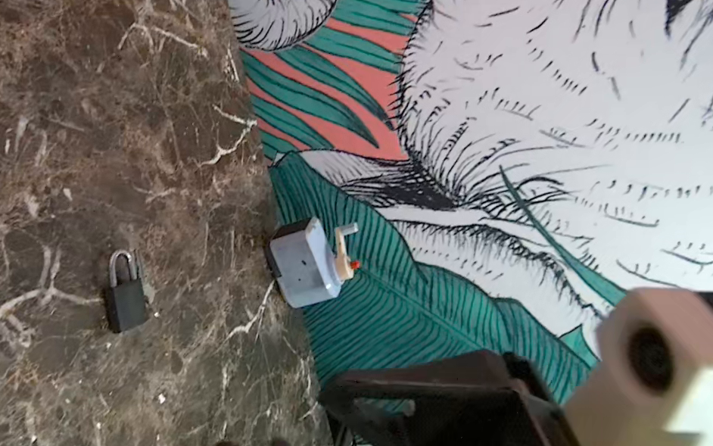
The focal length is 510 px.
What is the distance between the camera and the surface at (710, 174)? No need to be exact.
approximately 64 cm

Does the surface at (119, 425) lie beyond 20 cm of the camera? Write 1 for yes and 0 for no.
1

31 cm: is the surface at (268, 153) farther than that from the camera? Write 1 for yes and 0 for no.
1

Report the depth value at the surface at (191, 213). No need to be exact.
approximately 44 cm

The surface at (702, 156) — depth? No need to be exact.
approximately 64 cm

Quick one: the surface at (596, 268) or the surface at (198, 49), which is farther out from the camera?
the surface at (596, 268)

